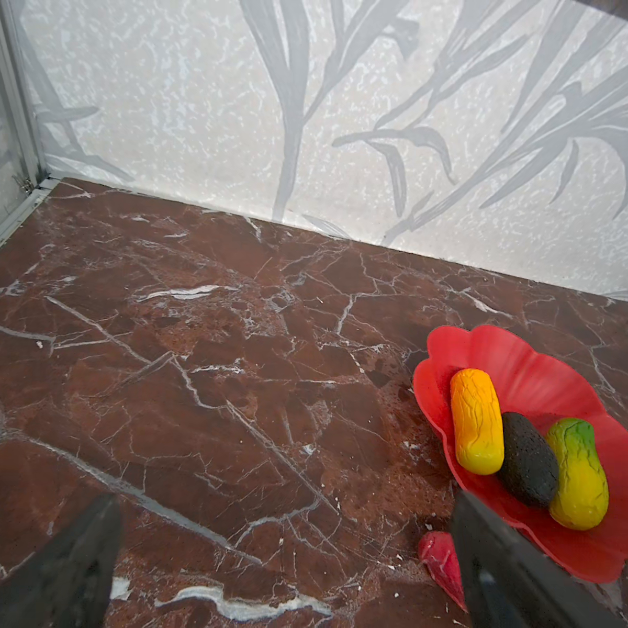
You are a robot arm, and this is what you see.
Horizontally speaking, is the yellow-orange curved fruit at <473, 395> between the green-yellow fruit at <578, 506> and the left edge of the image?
yes

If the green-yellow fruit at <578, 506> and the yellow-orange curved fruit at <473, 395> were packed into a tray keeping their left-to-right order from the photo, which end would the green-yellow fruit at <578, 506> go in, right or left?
right

